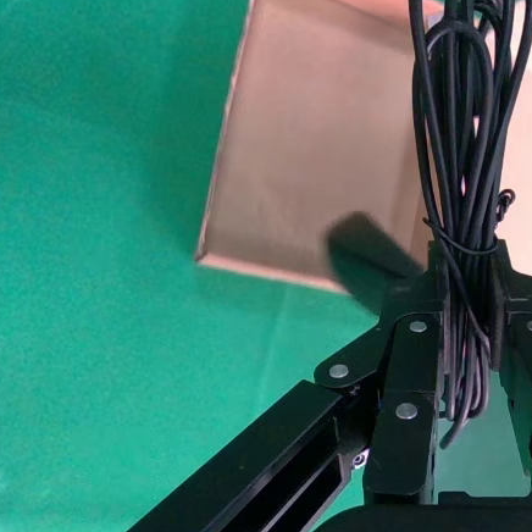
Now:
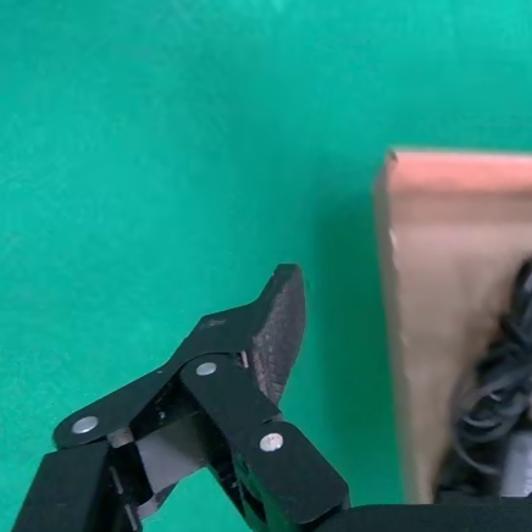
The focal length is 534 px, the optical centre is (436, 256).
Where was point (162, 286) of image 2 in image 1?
out of view
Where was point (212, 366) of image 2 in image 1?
on the gripper
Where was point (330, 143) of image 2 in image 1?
out of view
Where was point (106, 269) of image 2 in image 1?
out of view
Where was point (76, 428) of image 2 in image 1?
on the gripper
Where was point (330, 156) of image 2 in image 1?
out of view
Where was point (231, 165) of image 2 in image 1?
out of view
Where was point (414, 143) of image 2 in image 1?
out of view
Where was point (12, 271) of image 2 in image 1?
out of view
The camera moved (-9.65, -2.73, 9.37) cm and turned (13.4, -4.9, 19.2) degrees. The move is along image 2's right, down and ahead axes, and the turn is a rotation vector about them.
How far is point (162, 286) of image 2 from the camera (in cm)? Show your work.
Match in image 1: out of view, so can't triangulate
Depth by eye ≈ 29.4 cm
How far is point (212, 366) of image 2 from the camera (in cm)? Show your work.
Match in image 1: it moves with the camera, so can't triangulate
Depth by eye ≈ 10.1 cm
